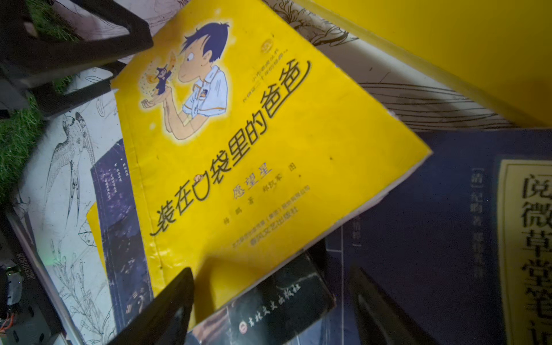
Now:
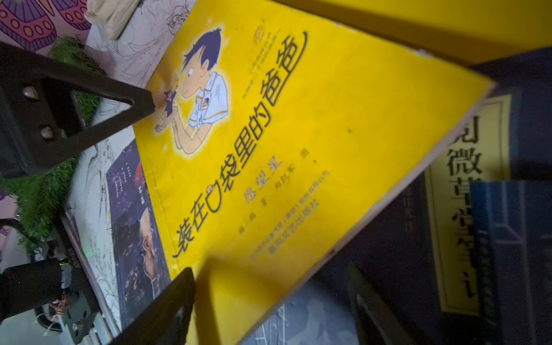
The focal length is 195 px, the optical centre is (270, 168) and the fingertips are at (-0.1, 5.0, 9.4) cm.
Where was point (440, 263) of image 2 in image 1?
[508, 311]
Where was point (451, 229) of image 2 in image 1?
[520, 278]
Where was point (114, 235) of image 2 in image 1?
[106, 247]
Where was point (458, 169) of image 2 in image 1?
[532, 221]
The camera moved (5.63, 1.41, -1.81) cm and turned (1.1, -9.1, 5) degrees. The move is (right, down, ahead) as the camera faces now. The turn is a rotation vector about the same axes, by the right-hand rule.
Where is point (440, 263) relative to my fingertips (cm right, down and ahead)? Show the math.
Match in image 1: (508, 311)
Lens distortion: small
With the camera's turn undone = (508, 311) rotated by (-1.1, 9.1, -5) degrees = (627, 327)
Parallax in x = 627 - 440 = 187 px
Pixels from centre = 627 - 270 = 357 px
Depth = (focal length * move right - pixels from centre * move ahead) / parallax = (195 * 5.63 - 357 * (-1.81)) / 187 = (1097.85 - (-646.17)) / 187 = 1744.02 / 187 = 9.3 cm
Right of the camera ~ 8.1 cm
Down from the camera ~ 4.3 cm
Offset = (right, down, depth) - fingertips = (8.1, 4.3, 9.3) - (-0.1, 5.0, 9.4) = (8.2, -0.7, -0.1) cm
If I closed now, would that point be between the fingertips? no
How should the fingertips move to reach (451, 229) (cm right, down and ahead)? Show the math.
Match in image 1: (520, 278)
Lens distortion: small
With the camera's turn undone = (520, 278) rotated by (-1.1, 9.1, -5) degrees = (641, 285)
Parallax in x = 641 - 451 = 190 px
Pixels from centre = 641 - 270 = 371 px
Depth = (focal length * move right - pixels from centre * move ahead) / parallax = (195 * 5.63 - 371 * (-1.81)) / 190 = (1097.85 - (-671.51)) / 190 = 1769.36 / 190 = 9.3 cm
Right of the camera = (x - centre x) * depth / focal length = (451 - 270) * 9.3 / 195 = 8.6 cm
Down from the camera = (y - centre y) * depth / focal length = (229 - 168) * 9.3 / 195 = 2.9 cm
Offset = (right, down, depth) - fingertips = (8.6, 2.9, 9.3) - (-0.1, 5.0, 9.4) = (8.7, -2.1, -0.1) cm
If I closed now, would that point be between the fingertips? no
